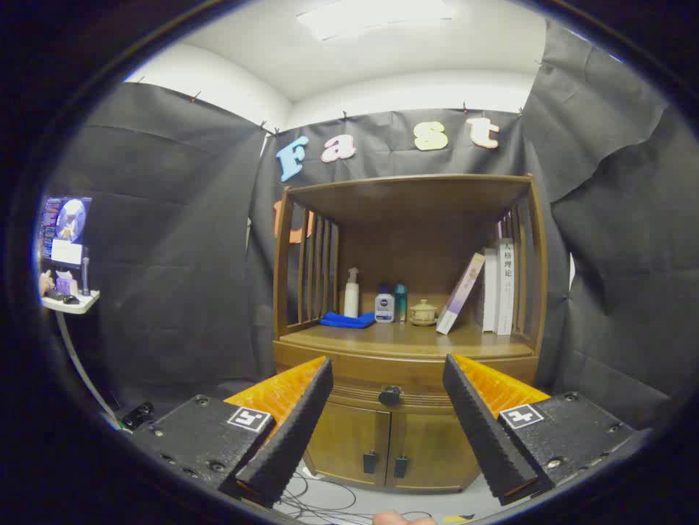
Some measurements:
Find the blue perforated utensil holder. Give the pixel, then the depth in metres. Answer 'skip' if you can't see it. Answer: skip
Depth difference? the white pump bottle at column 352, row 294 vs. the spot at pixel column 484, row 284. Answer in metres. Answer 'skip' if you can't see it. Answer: 0.238m
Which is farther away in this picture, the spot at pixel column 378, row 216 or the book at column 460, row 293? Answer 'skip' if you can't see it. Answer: the spot at pixel column 378, row 216
